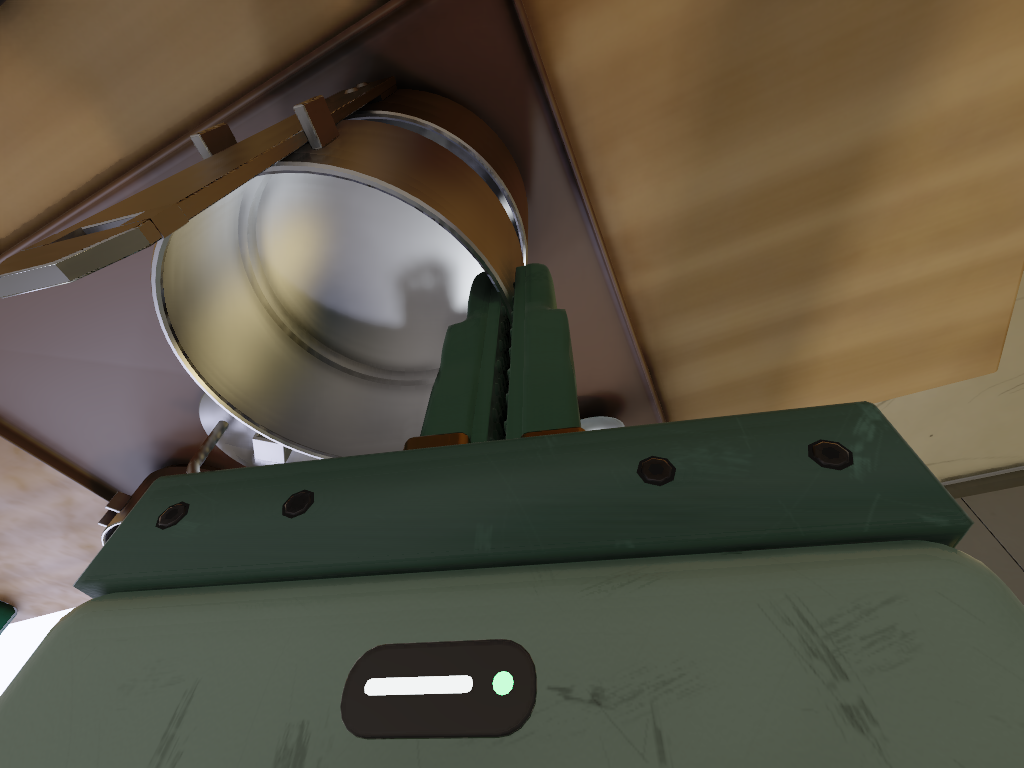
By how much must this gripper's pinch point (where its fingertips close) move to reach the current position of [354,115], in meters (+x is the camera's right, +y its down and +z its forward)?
(-0.056, -0.065, 0.011)

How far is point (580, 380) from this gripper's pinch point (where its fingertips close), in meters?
0.166

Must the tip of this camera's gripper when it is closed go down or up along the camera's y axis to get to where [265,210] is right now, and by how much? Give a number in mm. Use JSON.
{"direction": "up", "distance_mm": 35}

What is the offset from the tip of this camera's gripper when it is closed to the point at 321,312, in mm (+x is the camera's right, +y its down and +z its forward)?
(-83, -2, 48)

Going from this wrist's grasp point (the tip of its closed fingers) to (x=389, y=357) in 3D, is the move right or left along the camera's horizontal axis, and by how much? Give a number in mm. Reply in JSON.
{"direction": "left", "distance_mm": 58}

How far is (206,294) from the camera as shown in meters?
0.158

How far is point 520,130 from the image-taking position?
0.213 meters

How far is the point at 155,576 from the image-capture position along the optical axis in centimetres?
6.2

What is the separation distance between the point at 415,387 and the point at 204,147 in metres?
0.119

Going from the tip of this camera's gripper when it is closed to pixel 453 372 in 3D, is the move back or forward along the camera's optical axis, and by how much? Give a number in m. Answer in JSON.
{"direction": "back", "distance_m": 0.044}

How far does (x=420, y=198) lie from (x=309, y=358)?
11.7 centimetres

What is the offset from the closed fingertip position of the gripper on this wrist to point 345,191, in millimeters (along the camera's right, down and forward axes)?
(-61, -40, 15)

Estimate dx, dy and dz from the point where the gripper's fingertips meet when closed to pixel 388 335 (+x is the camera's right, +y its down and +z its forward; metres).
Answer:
(-0.056, 0.008, 0.054)

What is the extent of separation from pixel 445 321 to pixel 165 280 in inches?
3.80

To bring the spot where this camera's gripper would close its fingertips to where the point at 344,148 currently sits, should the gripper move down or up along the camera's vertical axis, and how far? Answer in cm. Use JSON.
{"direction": "up", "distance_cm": 3.2}

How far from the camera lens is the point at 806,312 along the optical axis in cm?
27.4

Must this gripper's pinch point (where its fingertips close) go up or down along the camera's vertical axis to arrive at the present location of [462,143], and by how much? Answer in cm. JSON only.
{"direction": "up", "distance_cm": 5.8}

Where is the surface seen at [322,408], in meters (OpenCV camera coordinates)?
(-0.079, 0.010, 0.191)

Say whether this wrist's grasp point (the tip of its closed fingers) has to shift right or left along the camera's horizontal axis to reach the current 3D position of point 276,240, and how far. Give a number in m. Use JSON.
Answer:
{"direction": "left", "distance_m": 0.092}

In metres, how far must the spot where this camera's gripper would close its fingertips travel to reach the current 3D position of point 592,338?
0.144
